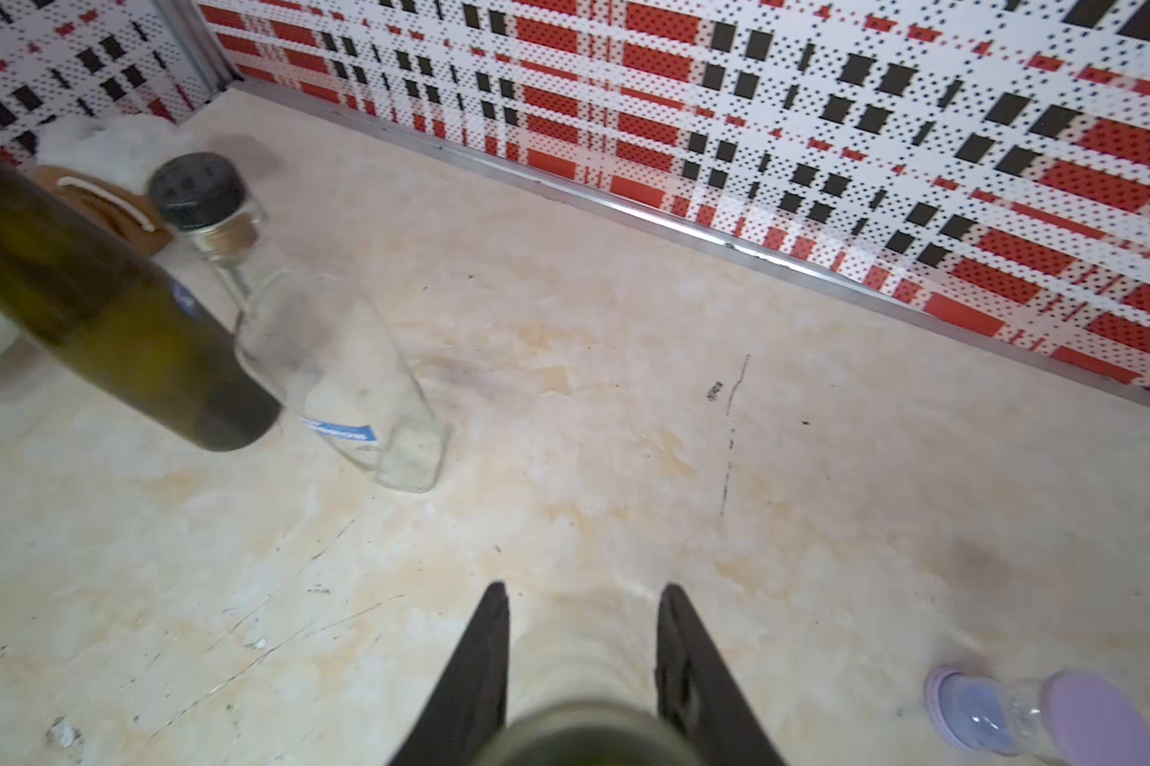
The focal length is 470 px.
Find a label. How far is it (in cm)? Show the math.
Pixel: (358, 433)
Edge pixels: (307, 425), (375, 435)
Apparent size = sqrt((375 - 307)^2 + (435 - 425)^2) = 69 px
Real size: about 3.9 cm
Distance from the camera = focal length * real size / apparent size = 470 * 3.9 / 69 = 26.6 cm
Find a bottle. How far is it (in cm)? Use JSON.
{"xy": [120, 323], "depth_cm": 27.5}
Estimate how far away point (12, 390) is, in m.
0.426
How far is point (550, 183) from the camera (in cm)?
57.5
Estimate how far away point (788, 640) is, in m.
0.329
